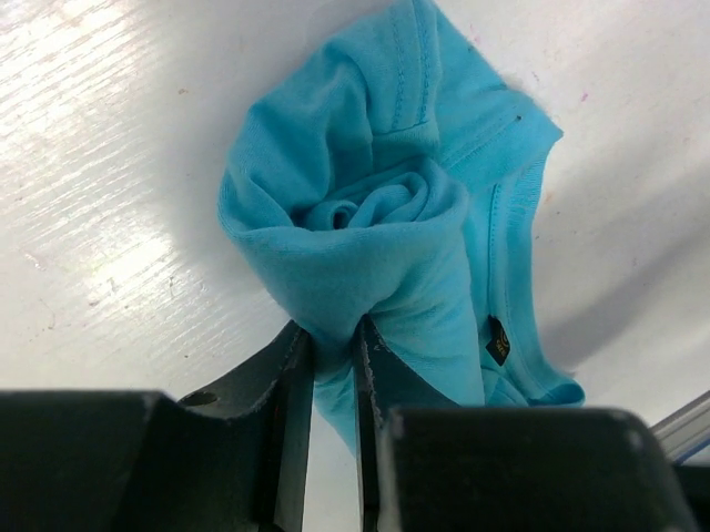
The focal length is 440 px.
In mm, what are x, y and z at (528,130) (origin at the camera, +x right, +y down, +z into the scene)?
(60, -48, 148)

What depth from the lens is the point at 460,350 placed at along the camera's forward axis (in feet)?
0.51

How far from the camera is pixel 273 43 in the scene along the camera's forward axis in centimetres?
12.4

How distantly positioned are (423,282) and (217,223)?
7.1 cm

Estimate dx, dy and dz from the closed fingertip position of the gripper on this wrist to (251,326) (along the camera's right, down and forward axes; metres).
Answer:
(-0.034, 0.005, 0.021)

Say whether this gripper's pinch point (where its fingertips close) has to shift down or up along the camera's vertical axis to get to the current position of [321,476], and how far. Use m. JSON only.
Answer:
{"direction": "down", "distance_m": 0.093}

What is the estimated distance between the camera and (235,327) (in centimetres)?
16.8

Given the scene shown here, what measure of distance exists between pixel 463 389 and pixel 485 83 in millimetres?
107

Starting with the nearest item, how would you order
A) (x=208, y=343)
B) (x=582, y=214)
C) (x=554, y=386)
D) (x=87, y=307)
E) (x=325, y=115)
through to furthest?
(x=325, y=115) → (x=87, y=307) → (x=208, y=343) → (x=582, y=214) → (x=554, y=386)

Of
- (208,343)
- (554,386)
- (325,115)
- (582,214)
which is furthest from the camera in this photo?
(554,386)

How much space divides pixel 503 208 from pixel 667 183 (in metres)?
0.10

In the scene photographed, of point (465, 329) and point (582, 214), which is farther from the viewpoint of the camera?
point (582, 214)

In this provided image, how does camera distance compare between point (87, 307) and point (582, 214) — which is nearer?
point (87, 307)

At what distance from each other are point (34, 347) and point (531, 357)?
0.22 metres

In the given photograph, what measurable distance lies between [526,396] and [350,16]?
209 mm

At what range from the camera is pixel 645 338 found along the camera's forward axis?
10.42 inches

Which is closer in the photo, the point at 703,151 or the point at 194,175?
the point at 194,175

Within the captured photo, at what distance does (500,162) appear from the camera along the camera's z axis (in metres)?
0.15

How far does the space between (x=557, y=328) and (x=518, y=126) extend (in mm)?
129

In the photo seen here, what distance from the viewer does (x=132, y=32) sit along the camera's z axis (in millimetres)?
113

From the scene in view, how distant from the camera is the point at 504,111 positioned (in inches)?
5.63

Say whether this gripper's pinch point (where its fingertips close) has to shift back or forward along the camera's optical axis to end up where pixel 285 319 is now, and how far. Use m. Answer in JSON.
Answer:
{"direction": "forward", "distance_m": 0.025}

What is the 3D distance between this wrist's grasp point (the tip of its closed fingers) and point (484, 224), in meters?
0.07

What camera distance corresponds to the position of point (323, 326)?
12.4cm

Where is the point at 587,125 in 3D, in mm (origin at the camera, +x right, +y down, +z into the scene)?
(94, -58, 173)

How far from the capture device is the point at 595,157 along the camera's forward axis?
0.18m

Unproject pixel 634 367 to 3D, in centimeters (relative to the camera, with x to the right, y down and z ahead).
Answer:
(18.1, 6.4, 27.7)
